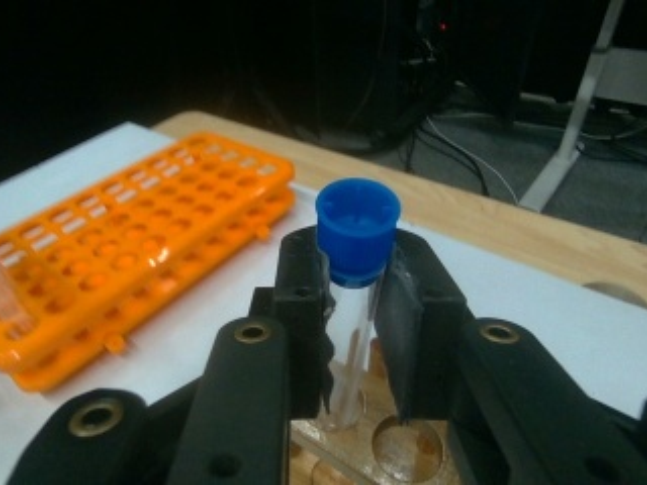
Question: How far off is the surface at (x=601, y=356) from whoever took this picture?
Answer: That's 265mm.

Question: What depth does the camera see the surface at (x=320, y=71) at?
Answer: Estimated at 1459mm.

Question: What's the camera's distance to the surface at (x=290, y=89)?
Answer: The surface at (x=290, y=89) sits about 1513mm away.

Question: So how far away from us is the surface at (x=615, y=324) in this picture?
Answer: It's roughly 282mm from the lens.

